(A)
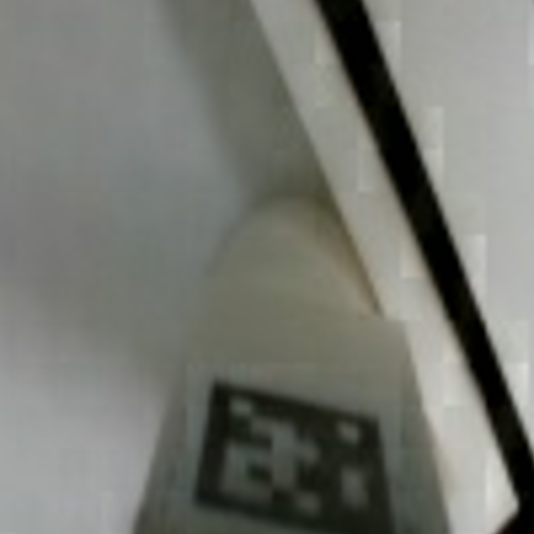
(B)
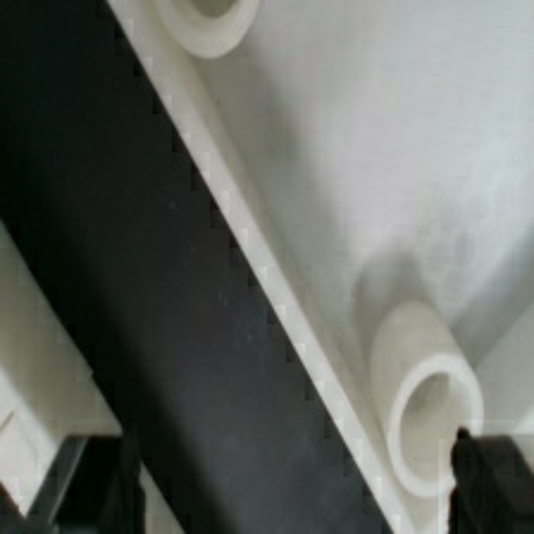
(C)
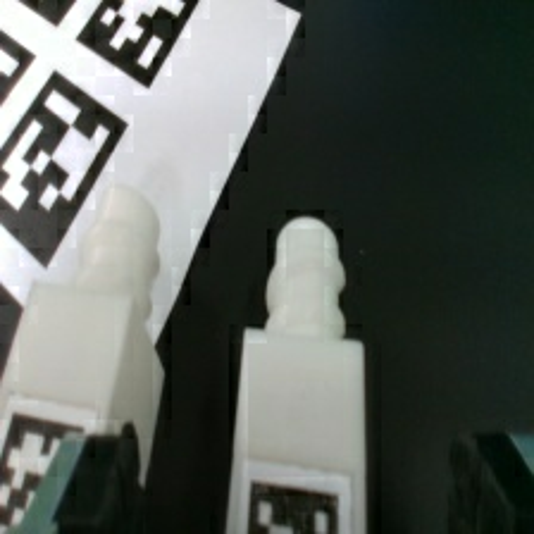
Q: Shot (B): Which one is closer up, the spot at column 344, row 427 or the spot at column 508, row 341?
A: the spot at column 344, row 427
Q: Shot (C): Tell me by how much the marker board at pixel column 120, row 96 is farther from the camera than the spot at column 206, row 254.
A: 2.9 centimeters
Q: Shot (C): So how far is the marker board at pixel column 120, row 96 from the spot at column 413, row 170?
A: 12.7 centimeters
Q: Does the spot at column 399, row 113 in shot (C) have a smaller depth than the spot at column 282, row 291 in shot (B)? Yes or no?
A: no
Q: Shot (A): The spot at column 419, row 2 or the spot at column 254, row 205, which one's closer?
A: the spot at column 419, row 2
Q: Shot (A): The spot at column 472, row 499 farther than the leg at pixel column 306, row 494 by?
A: 5.0 centimeters
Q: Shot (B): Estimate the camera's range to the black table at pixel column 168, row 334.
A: 15.2 centimeters
